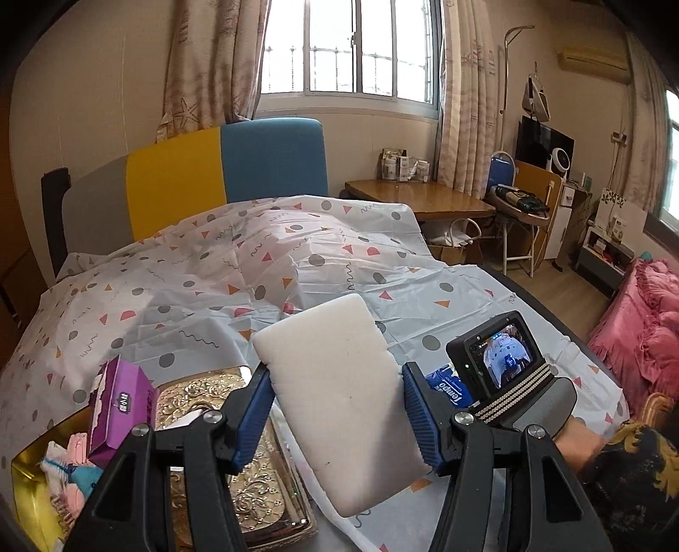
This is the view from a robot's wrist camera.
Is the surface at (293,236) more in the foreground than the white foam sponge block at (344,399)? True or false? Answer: False
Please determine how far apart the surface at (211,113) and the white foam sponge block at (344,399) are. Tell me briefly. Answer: Around 44.3 in, point to point.
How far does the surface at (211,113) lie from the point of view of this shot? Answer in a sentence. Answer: The camera is 29.7 in from the surface at (211,113).
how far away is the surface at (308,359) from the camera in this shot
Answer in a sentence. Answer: The surface at (308,359) sits about 4.4 in away.
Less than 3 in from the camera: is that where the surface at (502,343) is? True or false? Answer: False
